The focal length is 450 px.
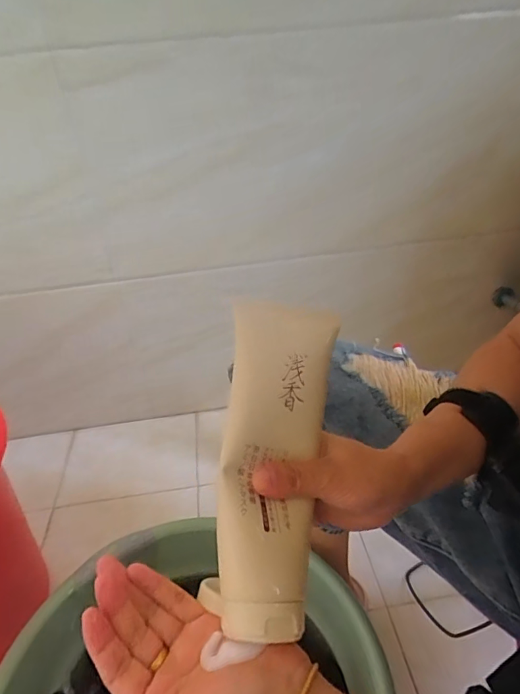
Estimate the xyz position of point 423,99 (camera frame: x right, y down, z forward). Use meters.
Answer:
(0.322, -0.486, 0.882)

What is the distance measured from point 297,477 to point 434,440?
0.383 ft

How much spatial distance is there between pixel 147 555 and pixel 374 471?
0.492 meters

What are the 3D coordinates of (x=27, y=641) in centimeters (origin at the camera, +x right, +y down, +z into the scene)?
(-28.1, 35.6, 54.2)

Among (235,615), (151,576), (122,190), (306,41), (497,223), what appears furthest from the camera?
(497,223)

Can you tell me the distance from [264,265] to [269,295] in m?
0.076

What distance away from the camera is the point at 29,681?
551mm

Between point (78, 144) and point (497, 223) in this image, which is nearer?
point (78, 144)

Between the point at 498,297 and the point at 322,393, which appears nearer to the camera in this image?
the point at 322,393

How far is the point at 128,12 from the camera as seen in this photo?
28.83 inches

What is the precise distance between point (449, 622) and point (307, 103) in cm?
93.2

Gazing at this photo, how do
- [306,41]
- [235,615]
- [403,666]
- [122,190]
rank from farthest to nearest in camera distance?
[122,190], [306,41], [403,666], [235,615]

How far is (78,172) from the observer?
2.733 feet

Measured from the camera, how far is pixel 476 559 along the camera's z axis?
0.443 meters

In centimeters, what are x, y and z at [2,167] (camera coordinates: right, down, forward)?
(-46.5, -32.4, 81.2)

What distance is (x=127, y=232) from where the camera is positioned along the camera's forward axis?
0.908 metres

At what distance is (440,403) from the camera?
0.374 meters

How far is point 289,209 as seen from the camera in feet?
3.114

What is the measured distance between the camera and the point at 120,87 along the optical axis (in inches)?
29.20

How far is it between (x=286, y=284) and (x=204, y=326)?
20.9 cm

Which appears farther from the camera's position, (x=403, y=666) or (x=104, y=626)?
(x=403, y=666)

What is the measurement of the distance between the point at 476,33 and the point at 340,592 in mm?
943

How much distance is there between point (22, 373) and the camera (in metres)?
1.025
